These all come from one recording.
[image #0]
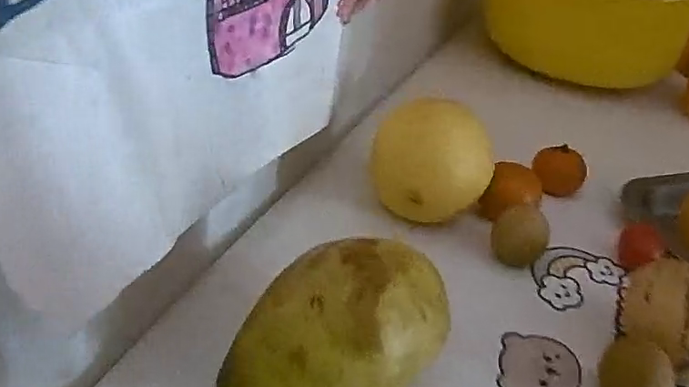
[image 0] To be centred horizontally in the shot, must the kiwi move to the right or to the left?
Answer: Left.
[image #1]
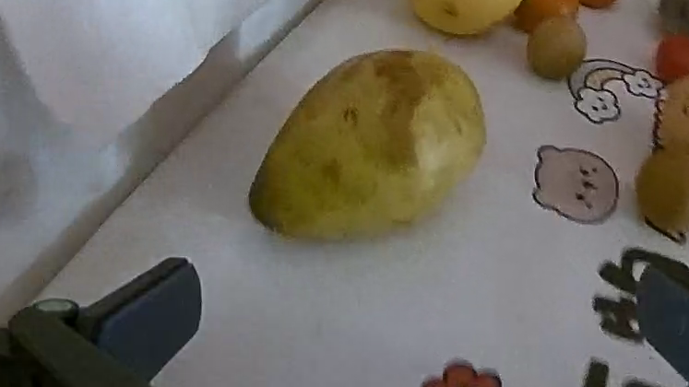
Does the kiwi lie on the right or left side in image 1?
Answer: Right.
